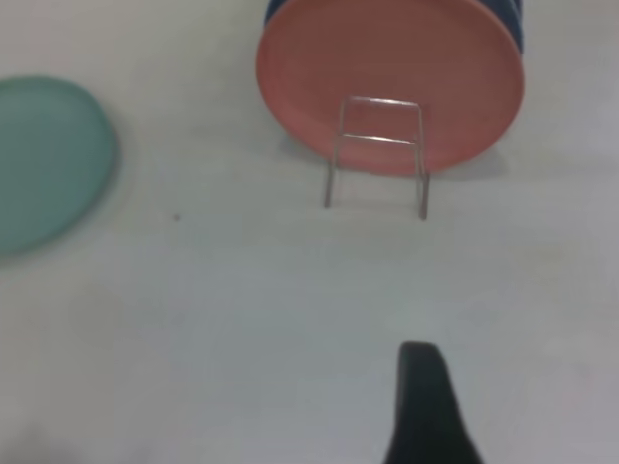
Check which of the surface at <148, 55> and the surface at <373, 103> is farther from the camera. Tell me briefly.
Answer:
The surface at <148, 55> is further.
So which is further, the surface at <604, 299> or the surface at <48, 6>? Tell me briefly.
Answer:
That would be the surface at <48, 6>.
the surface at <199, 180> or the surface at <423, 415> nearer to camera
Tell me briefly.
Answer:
I'd say the surface at <423, 415>.
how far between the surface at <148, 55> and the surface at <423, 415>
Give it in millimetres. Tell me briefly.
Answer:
The distance is about 623 mm.
